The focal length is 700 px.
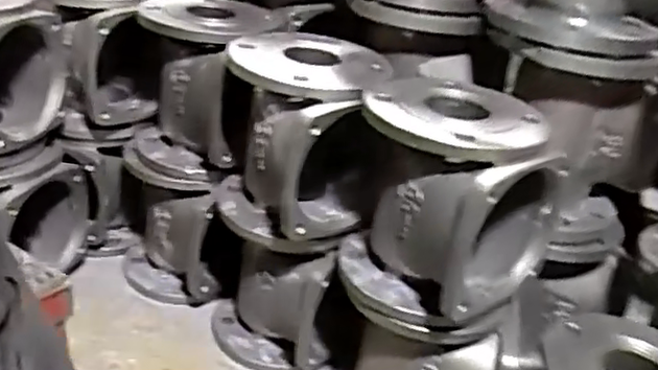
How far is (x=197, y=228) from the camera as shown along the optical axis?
3.064 ft

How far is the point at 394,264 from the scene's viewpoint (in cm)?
69.9

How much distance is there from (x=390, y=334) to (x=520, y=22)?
349 mm

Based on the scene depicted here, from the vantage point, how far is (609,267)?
0.875 metres

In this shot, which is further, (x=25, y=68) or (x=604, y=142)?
(x=25, y=68)

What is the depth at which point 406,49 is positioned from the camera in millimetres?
840

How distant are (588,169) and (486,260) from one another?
0.594ft

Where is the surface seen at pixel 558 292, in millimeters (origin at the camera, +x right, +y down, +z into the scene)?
(284, 132, 871)

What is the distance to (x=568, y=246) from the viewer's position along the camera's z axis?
790 mm

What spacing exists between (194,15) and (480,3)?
0.354 metres

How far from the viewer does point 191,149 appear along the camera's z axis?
916 mm

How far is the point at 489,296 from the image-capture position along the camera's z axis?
2.274 ft

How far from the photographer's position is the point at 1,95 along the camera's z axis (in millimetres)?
956

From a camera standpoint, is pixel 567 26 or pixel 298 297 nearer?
pixel 567 26

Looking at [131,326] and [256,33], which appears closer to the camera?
[256,33]

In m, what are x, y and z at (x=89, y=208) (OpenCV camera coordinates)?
(-0.354, 0.035, 1.038)

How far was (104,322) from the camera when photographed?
95.2cm

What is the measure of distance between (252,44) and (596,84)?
1.226ft

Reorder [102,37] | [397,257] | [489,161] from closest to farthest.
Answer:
[489,161] < [397,257] < [102,37]

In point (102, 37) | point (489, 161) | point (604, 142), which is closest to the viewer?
point (489, 161)

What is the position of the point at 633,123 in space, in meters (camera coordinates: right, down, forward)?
(0.348, -0.070, 0.804)

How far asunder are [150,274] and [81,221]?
12.5cm

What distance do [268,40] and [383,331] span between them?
34.2 cm
